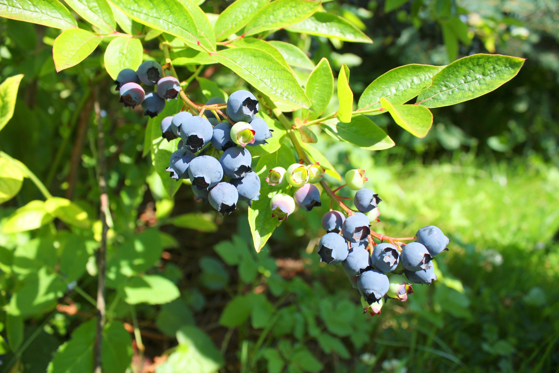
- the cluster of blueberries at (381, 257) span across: 45mm.
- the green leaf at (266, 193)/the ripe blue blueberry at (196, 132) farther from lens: The green leaf.
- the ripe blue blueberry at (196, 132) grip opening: 14mm.
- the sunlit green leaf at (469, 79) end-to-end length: 46mm.
